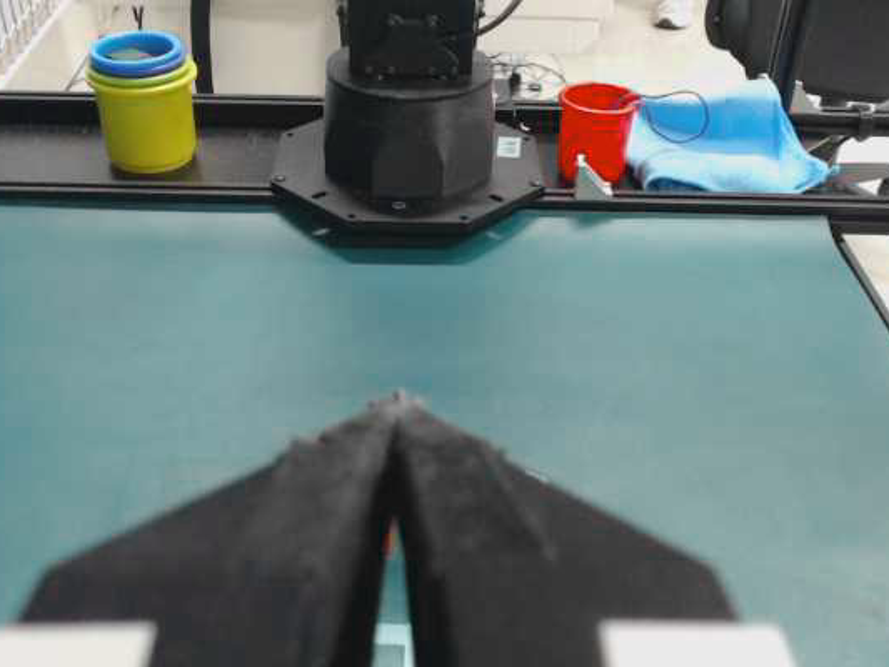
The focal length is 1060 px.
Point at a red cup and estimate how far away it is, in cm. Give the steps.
Pixel: (597, 124)
Edge pixels: (560, 130), (628, 135)
Span in pixels = sqrt((628 - 560)^2 + (135 - 130)^2) = 68 px
Real span ≈ 5.5 cm
Depth = focal length * real span / span in pixels = 1060 * 5.5 / 68 = 85.7 cm
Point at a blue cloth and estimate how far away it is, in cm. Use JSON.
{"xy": [714, 144], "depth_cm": 92.4}
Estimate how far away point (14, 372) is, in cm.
64.0
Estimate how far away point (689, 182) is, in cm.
87.5
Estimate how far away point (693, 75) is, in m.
2.777
